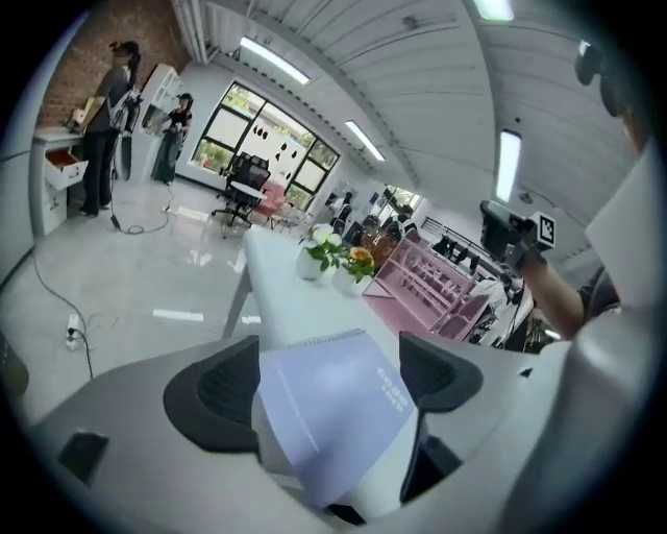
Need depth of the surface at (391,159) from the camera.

About 132.5 inches

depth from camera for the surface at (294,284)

About 13.9 inches

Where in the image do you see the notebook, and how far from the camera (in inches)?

(335,402), 6.1 inches

